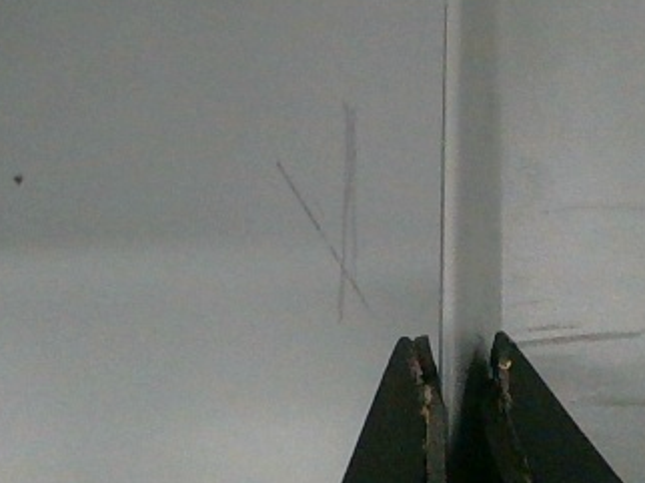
The camera depth at the spot at (305, 241) is 1.00 meters.
In camera coordinates, the spot at (521, 117) has a depth of 0.11 meters.
From where the picture was taken, the spot at (419, 379) is about 0.08 meters away.
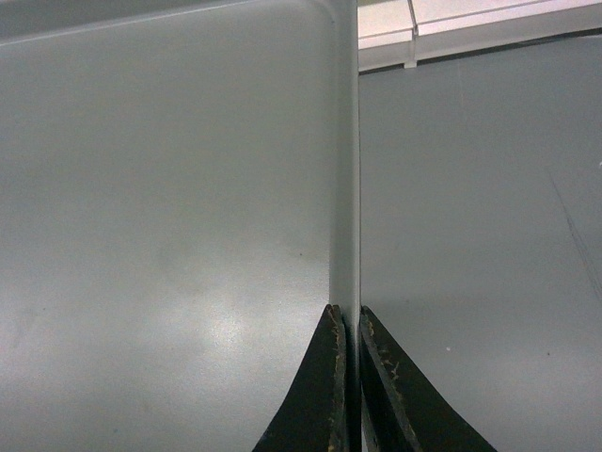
The camera depth at the tray at (170, 208) is 0.13 meters.
In camera coordinates, the spot at (8, 68) has a depth of 0.18 meters.
From where the picture was taken, the spot at (280, 61) is about 0.15 meters away.
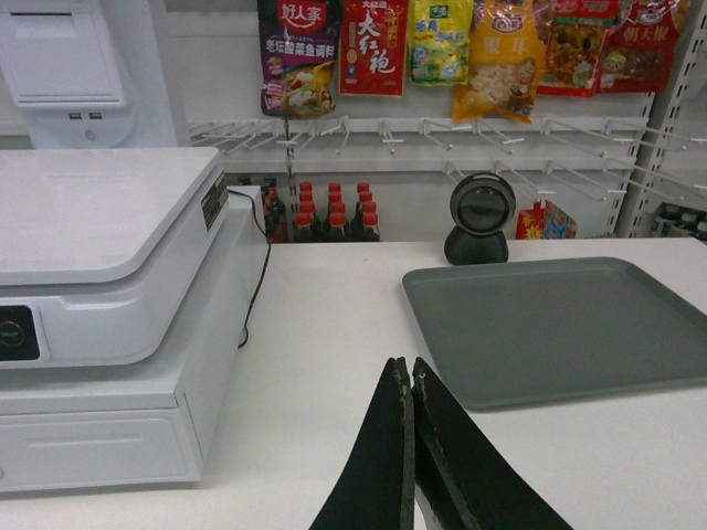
The camera depth at the white register machine at (99, 320) is 0.28 meters.
In camera coordinates, the spot at (44, 124) has a depth of 0.55 meters.
From where the picture was taken, the spot at (436, 260) is about 0.70 meters away.
